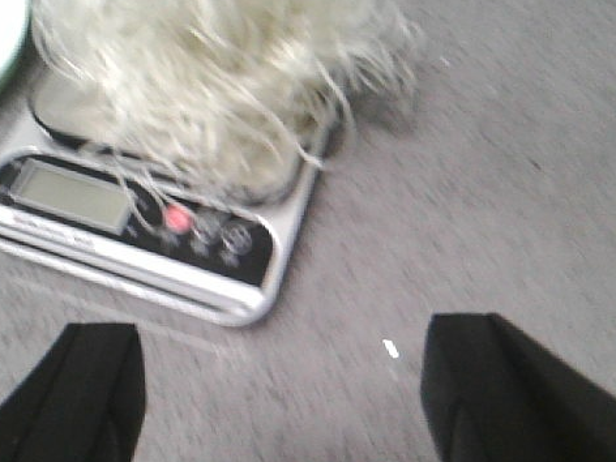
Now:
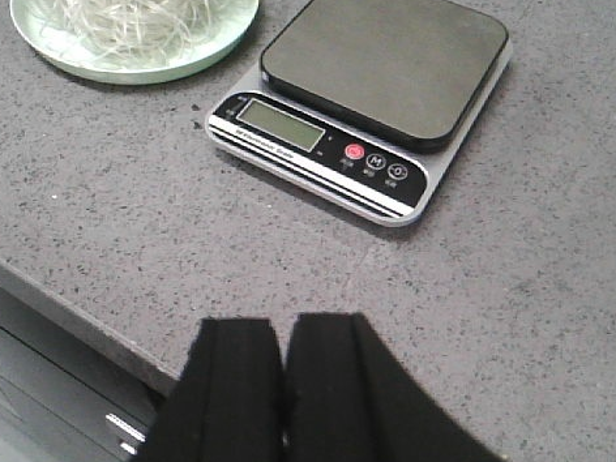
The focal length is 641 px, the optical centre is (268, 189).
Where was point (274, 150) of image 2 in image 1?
[69, 239]
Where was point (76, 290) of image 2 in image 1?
out of view
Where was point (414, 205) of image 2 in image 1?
[264, 287]
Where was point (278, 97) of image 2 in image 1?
[69, 154]
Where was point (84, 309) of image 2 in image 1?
out of view
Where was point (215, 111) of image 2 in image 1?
out of view
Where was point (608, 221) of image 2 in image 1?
[502, 240]
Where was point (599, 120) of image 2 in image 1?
[478, 99]
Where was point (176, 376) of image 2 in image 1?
out of view
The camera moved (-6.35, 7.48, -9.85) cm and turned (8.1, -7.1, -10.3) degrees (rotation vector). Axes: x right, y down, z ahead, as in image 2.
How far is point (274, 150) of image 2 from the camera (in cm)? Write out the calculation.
Match in image 1: (69, 239)
Lens distortion: small
With the camera's turn undone = (69, 239) rotated by (-8.1, 7.1, 10.3) degrees = (137, 299)
Shift in y = 299 - 150 = 149 px
Pixels from centre = 299 - 189 = 110 px
Depth = (focal length * move down - pixels from centre * move ahead) / shift = (641 * 7.48 - 110 * (-9.85)) / 149 = (4794.68 - (-1083.5)) / 149 = 5878.18 / 149 = 39.5 cm
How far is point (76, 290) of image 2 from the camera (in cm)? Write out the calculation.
Match in image 1: out of view, so can't triangulate
Depth by eye ~ 35.0 cm
